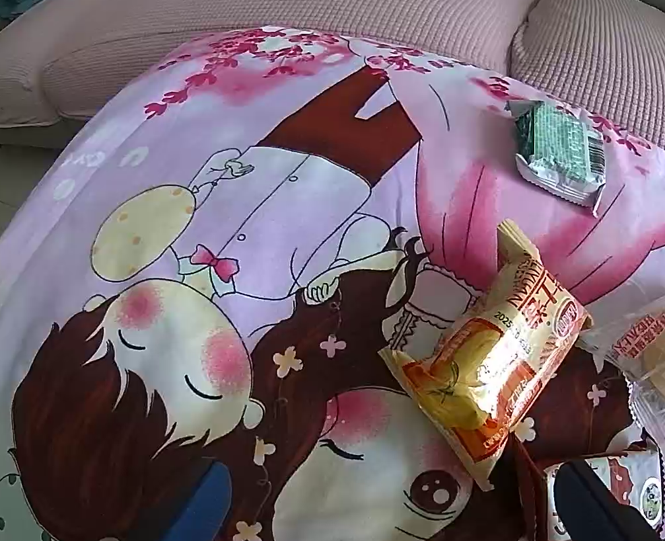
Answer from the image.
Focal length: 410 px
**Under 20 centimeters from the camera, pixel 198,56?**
No

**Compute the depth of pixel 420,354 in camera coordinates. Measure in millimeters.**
174 millimeters

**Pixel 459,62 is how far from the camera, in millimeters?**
303 millimeters

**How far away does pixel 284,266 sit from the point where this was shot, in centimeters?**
19.6 centimeters

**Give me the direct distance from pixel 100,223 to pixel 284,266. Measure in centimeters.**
12.7 centimeters

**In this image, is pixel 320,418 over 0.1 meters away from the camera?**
Yes

